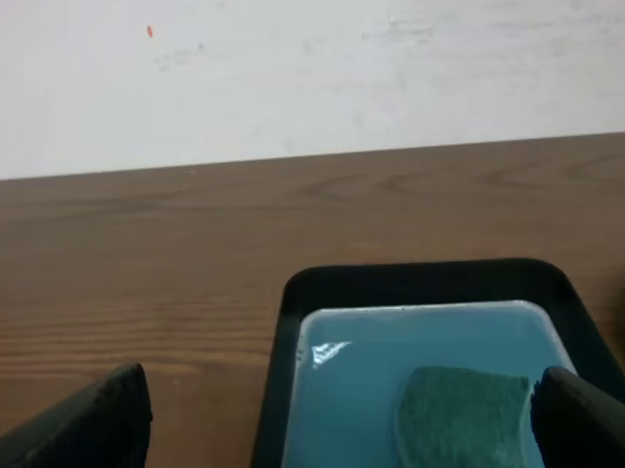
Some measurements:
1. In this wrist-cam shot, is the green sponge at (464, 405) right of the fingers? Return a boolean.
True
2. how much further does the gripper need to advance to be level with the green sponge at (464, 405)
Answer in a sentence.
The forward distance from the fingertips along the tool axis to the green sponge at (464, 405) is 110 millimeters.
